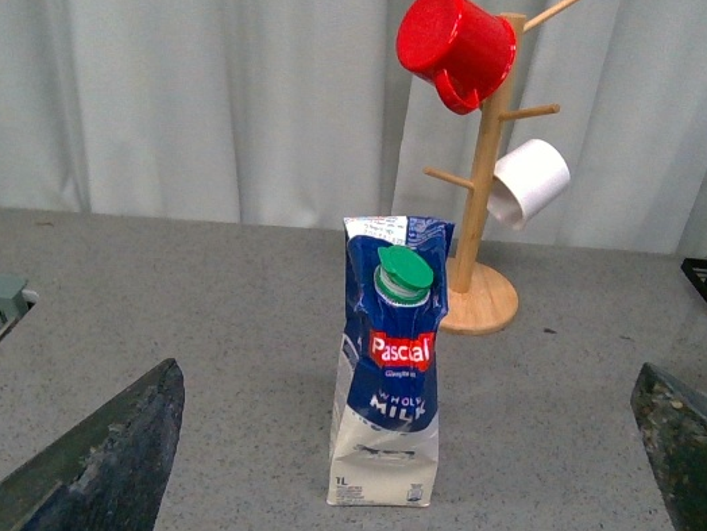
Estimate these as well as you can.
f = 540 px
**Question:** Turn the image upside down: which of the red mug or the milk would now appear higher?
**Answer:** the milk

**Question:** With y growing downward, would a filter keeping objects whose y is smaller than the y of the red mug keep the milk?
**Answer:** no

